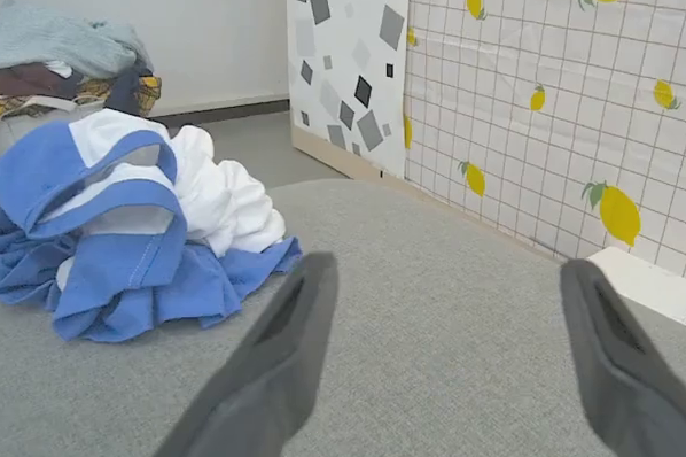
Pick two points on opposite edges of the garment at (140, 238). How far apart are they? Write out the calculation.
Real span ≈ 18.8 cm
Opposite edges: (2, 156), (241, 299)
Apparent span = √((241 − 2)² + (299 − 156)²) = 279 px
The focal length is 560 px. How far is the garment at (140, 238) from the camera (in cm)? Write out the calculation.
Distance = focal length × real span ÷ apparent span = 560 × 18.8 ÷ 279 = 37.7 cm
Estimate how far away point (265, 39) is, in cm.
192.8
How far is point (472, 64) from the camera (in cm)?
110.4
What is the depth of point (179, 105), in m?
1.84
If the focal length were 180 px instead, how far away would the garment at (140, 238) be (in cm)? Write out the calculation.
Distance = focal length × real span ÷ apparent span = 180 × 18.8 ÷ 279 = 12.1 cm
